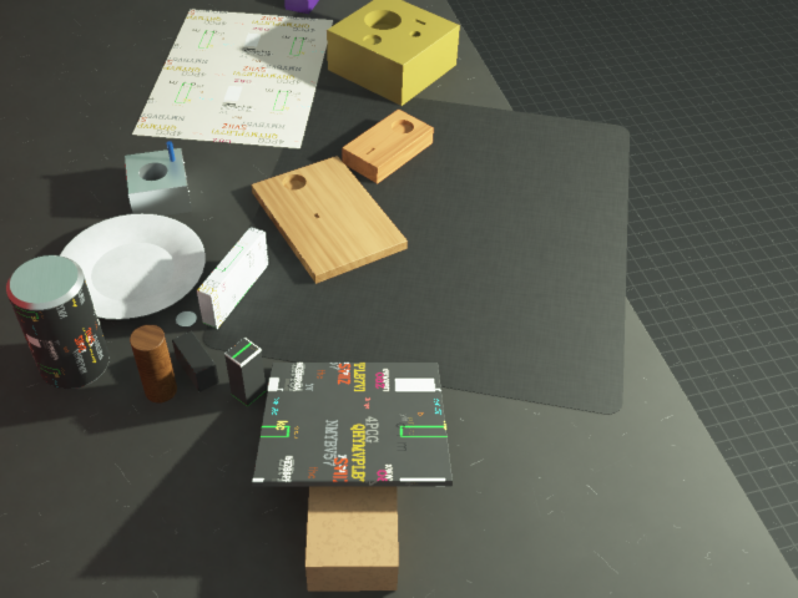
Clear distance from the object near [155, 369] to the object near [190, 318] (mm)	65
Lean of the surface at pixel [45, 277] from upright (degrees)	90
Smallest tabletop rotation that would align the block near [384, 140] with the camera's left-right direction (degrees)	50
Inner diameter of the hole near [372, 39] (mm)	24
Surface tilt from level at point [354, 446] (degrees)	19
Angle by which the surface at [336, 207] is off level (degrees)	0
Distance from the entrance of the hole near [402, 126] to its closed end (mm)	7
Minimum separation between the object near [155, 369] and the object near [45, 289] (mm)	45
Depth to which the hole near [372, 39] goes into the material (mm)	5
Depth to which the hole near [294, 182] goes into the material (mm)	10
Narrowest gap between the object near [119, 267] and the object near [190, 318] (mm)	14
